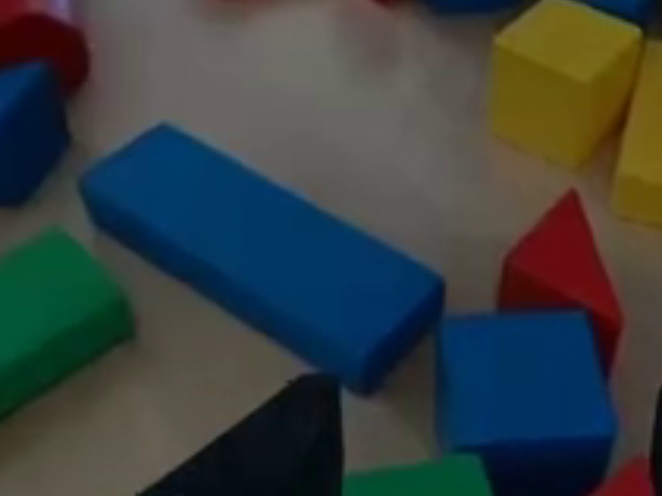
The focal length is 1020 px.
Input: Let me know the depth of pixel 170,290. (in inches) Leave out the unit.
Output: 9.7
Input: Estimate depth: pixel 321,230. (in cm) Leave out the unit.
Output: 23.8
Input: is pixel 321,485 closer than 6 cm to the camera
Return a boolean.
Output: False
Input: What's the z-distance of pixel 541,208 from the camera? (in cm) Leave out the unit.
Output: 26.2
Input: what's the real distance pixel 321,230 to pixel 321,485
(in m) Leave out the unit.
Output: 0.150
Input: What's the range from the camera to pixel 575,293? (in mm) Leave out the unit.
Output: 202
